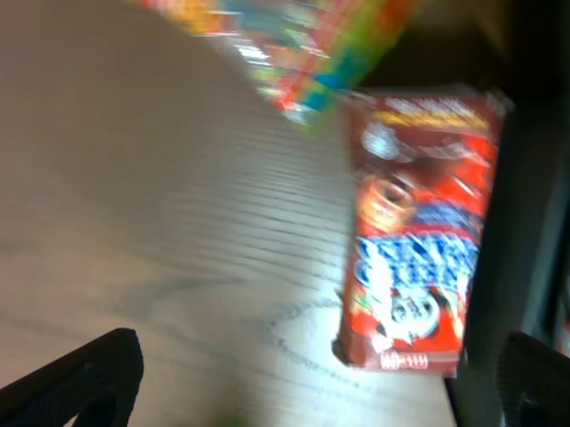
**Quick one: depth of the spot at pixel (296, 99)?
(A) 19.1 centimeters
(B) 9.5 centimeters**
(A) 19.1 centimeters

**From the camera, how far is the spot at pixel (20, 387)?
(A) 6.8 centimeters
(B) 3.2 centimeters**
(A) 6.8 centimeters

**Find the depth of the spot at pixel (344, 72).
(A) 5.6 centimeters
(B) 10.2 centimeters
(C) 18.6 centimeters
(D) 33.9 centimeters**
(C) 18.6 centimeters

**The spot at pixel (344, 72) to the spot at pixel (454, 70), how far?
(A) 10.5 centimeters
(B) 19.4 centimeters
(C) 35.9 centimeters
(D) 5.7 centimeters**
(D) 5.7 centimeters

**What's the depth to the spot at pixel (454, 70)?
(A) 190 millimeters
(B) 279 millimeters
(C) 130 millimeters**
(A) 190 millimeters

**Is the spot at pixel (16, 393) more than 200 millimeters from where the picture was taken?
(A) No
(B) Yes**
(A) No

